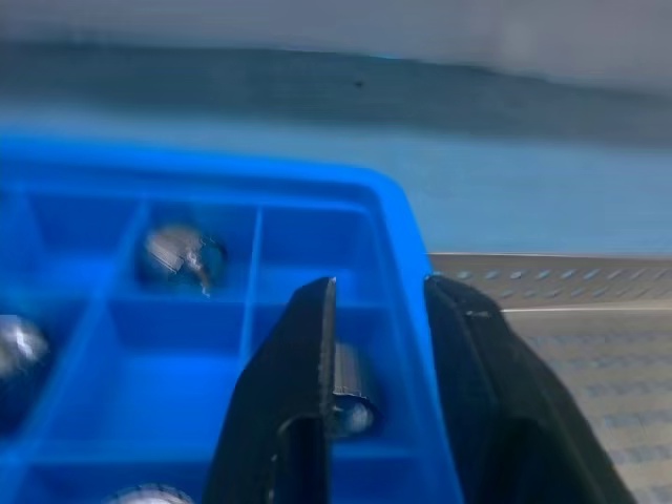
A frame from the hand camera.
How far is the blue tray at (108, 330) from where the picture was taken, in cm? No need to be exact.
The blue tray at (108, 330) lies at roughly 15 centimeters from the camera.

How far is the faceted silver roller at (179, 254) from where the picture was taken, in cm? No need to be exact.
The faceted silver roller at (179, 254) lies at roughly 18 centimeters from the camera.

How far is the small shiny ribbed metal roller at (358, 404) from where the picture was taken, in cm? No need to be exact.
The small shiny ribbed metal roller at (358, 404) lies at roughly 14 centimeters from the camera.

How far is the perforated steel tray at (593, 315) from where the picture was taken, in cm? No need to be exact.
The perforated steel tray at (593, 315) lies at roughly 25 centimeters from the camera.

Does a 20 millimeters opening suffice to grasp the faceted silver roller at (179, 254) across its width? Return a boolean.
false

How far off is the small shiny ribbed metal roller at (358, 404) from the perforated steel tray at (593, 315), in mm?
The perforated steel tray at (593, 315) and the small shiny ribbed metal roller at (358, 404) are 181 millimeters apart.

